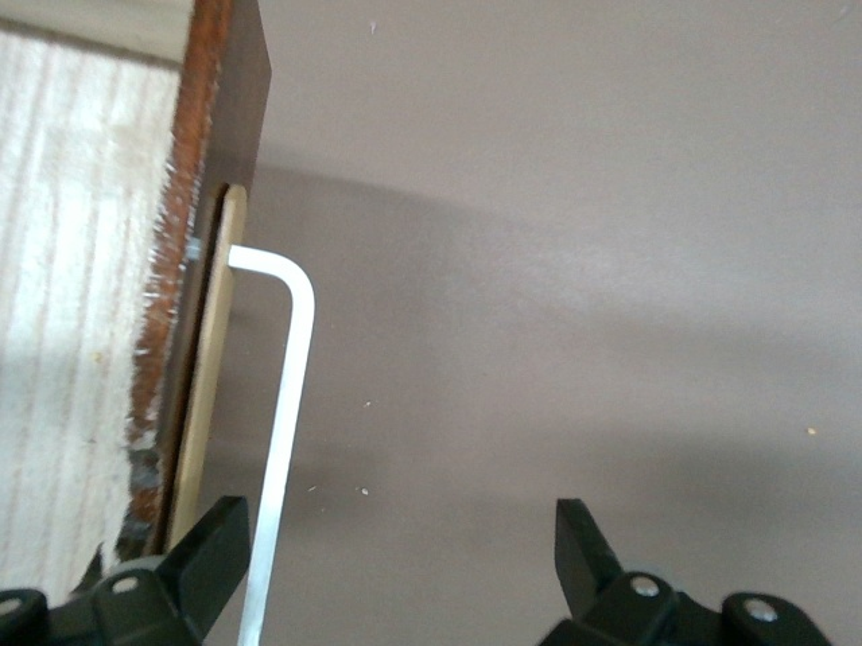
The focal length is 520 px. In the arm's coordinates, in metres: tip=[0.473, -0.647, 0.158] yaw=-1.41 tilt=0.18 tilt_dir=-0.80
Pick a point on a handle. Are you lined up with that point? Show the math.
Handle: pixel (290, 404)
Spot straight below the gripper: (380, 433)
Gap right in the image ≈ -0.032 m
Gap up in the image ≈ 0.041 m
Image right, in the arm's axes = (cos(yaw), sin(yaw)) = (cos(-1.41), sin(-1.41)) = (0.160, -0.987)
Image up, in the arm's axes = (-sin(yaw), cos(yaw)) = (0.987, 0.160)
Move = gap right × image right + gap up × image up = -0.032 × (0.160, -0.987) + 0.041 × (0.987, 0.160) = (0.035, 0.038) m
Goal = tip + move = (0.473, -0.647) + (0.035, 0.038) = (0.508, -0.609) m
Length of the move = √(0.035² + 0.038²) = 0.052 m
Lined up (within 0.02 m)? 0.052 ≥ 0.02, so no
